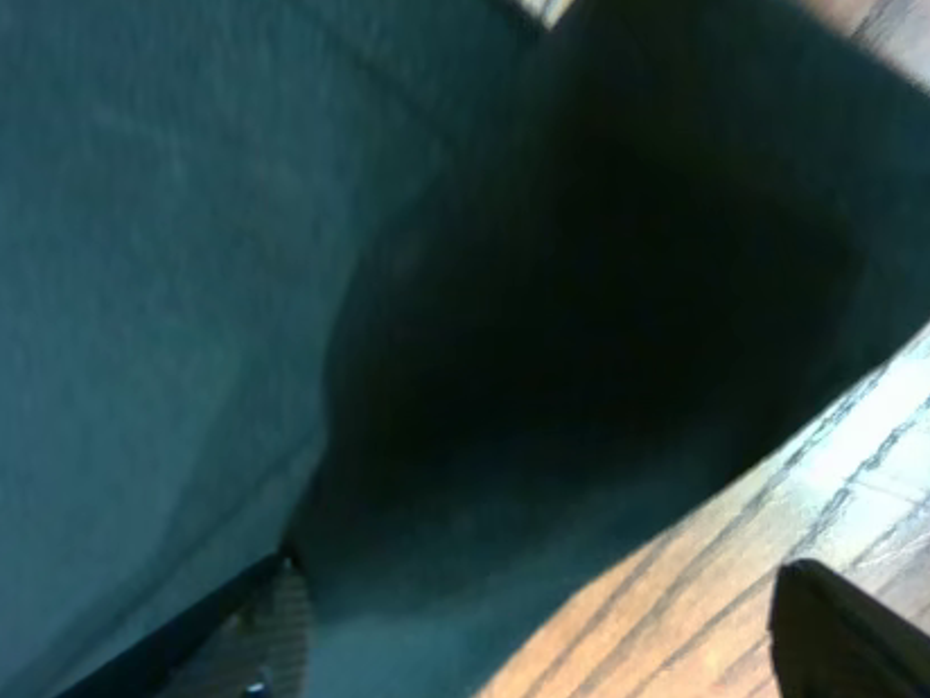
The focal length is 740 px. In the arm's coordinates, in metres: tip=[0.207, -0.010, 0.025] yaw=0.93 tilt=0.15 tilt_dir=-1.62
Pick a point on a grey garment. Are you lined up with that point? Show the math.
Grey garment: at (145, 109)
Spot straight below the gripper: (563, 434)
Offset right in the picture ≈ -0.063 m
Offset up in the picture ≈ 0.051 m
Picture right, in the arm's axes = (cos(yaw), sin(yaw)) = (cos(0.93), sin(0.93)) = (0.598, 0.802)
Picture up, in the arm's axes = (-sin(yaw), cos(yaw)) = (-0.802, 0.598)
Move = offset right * picture right + offset up * picture up = -0.063 * (0.598, 0.802) + 0.051 * (-0.802, 0.598) = (-0.079, -0.020) m
Target = tip + move = (0.207, -0.010) + (-0.079, -0.020) = (0.128, -0.030) m
Length of the move = sqrt((-0.079)^2 + (-0.020)^2) = 0.081 m
Lined up (within 0.02 m)? 0.081 >= 0.02, so no
